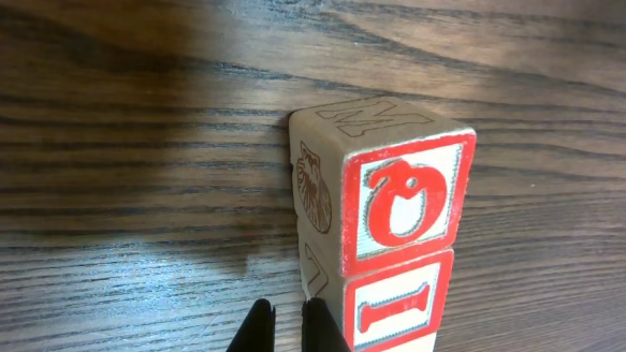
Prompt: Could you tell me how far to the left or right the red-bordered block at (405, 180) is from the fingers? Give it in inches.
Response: The left/right gap between the gripper fingers and the red-bordered block at (405, 180) measures 1.0 in to the right.

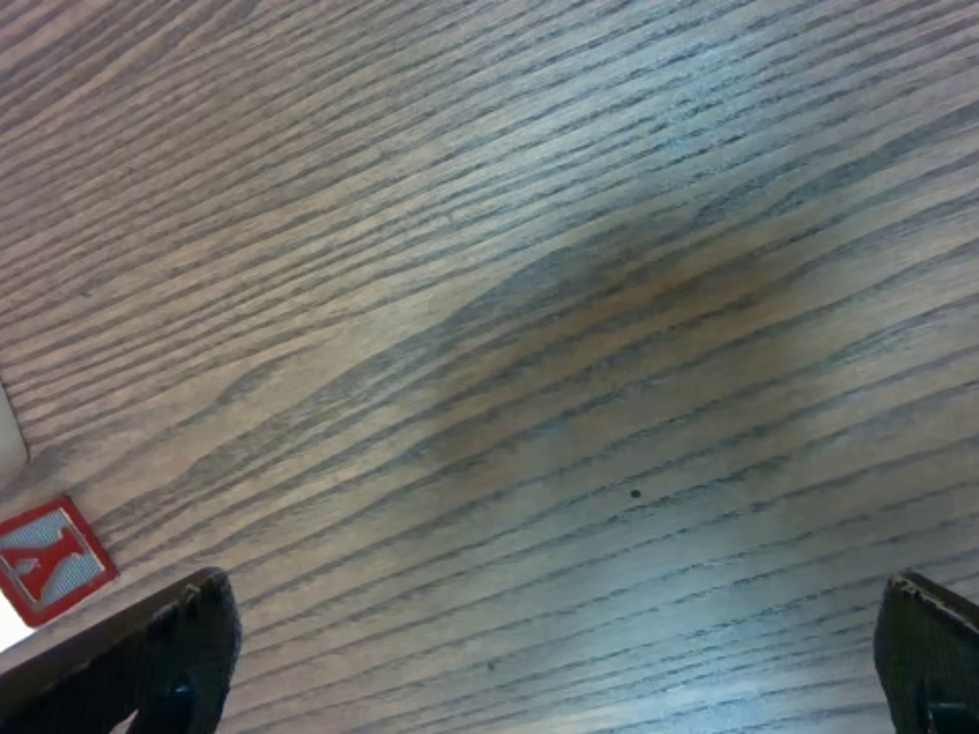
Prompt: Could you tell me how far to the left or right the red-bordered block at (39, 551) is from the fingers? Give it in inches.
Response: The left/right gap between the gripper fingers and the red-bordered block at (39, 551) measures 5.6 in to the left.

